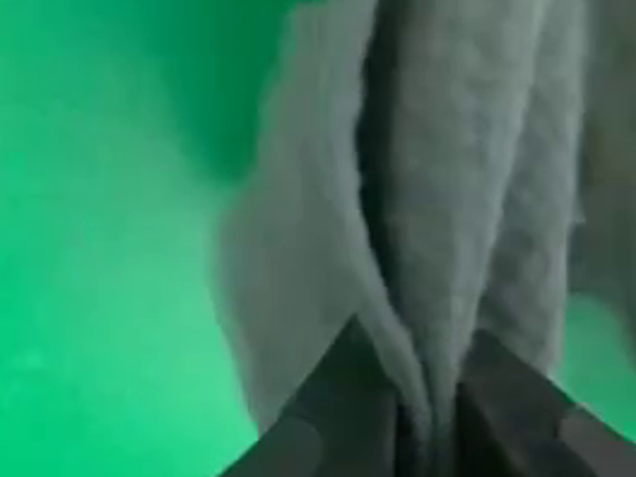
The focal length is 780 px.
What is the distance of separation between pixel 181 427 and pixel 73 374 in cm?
4.2

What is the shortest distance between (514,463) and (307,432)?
0.71 inches

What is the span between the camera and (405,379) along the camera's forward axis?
8.4cm

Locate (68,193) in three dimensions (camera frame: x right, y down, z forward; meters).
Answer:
(-0.073, -0.013, 0.231)

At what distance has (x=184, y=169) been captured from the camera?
234mm

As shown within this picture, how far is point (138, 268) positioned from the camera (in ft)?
0.800

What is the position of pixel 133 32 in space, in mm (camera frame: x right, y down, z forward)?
(-51, -57, 216)

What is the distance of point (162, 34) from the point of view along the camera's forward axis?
217 millimetres

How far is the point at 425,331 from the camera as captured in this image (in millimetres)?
100

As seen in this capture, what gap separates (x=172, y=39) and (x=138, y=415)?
12.6cm

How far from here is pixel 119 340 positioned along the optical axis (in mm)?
253

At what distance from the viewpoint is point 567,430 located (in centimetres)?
7.0

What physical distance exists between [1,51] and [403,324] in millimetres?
161

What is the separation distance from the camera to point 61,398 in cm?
25.7

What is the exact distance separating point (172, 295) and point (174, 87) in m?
0.066

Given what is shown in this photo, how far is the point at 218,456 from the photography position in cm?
27.9

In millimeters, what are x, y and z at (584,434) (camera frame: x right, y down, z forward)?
(24, 17, 69)

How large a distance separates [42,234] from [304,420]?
0.182 m
